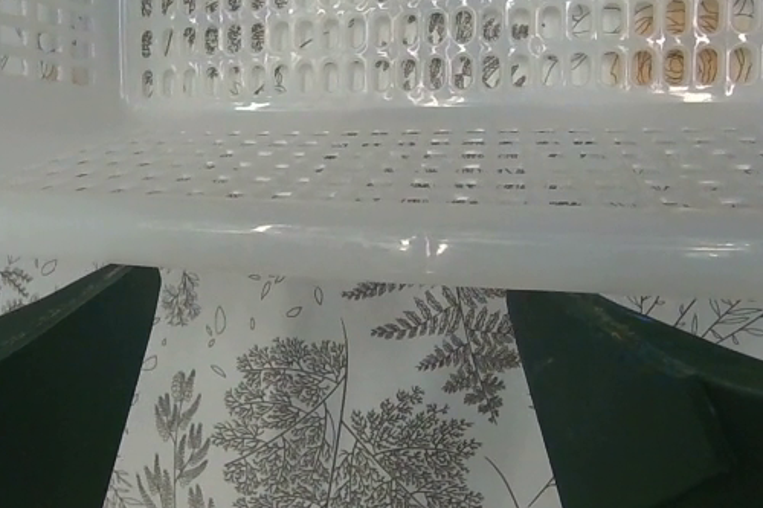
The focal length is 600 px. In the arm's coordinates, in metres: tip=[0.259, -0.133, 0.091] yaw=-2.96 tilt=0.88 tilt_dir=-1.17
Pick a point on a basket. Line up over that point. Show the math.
Basket: pixel (489, 55)
Going straight down, the gripper lands at: (330, 270)
Offset right in the picture: about 0.037 m
Offset up in the picture: about 0.066 m
Picture right, in the arm's axes = (cos(yaw), sin(yaw)) = (cos(-2.96), sin(-2.96)) = (-0.984, -0.181)
Picture up, in the arm's axes = (-sin(yaw), cos(yaw)) = (0.181, -0.984)
Move = offset right * picture right + offset up * picture up = 0.037 * (-0.984, -0.181) + 0.066 * (0.181, -0.984) = (-0.024, -0.072) m
Goal = tip + move = (0.259, -0.133) + (-0.024, -0.072) = (0.235, -0.205) m
Length of the move = sqrt((-0.024)^2 + (-0.072)^2) = 0.076 m
Lined up before moving (within 0.02 m)? 0.076 >= 0.02, so no
